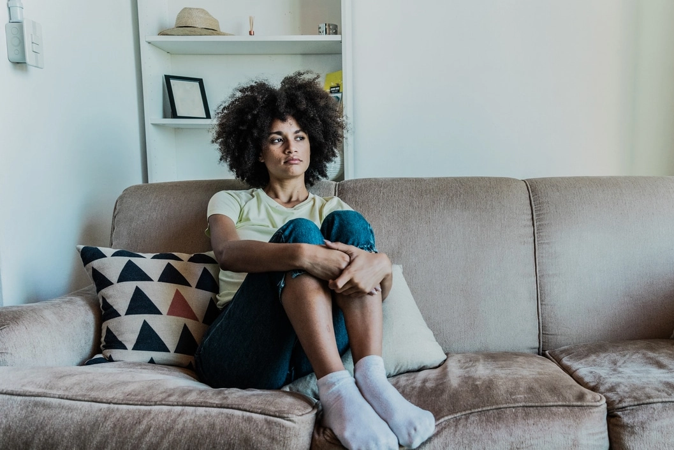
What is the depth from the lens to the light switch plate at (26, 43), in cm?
150.3
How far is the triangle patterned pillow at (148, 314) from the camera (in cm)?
135.3
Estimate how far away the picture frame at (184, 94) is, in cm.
235.9
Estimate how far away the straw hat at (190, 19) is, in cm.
220.1
